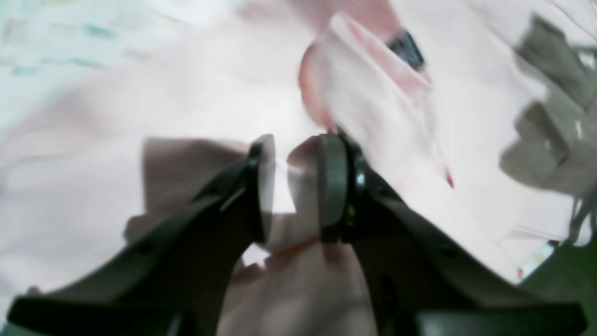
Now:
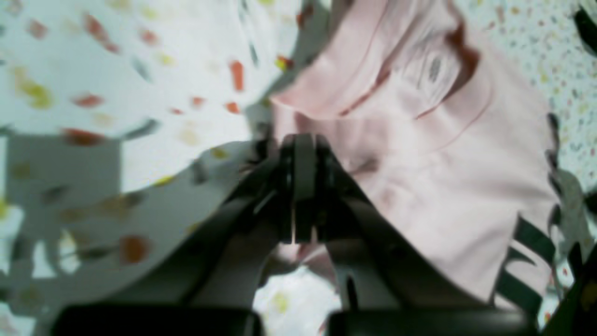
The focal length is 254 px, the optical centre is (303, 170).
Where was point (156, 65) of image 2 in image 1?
out of view
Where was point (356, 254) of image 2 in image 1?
on the gripper
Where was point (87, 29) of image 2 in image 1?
out of view
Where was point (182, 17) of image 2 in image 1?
out of view
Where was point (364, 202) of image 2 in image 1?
on the gripper
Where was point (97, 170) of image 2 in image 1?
out of view
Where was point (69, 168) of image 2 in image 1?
out of view
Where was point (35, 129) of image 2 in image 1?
out of view
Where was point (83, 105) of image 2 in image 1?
out of view
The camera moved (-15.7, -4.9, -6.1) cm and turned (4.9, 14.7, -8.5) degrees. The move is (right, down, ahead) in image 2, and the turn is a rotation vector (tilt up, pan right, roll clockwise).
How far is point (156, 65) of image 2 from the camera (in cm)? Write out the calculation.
Match in image 1: out of view, so can't triangulate
Depth by eye: about 13.3 cm
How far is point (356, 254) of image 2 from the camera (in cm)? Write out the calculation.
Match in image 1: it moves with the camera, so can't triangulate
Depth by eye: about 7.2 cm
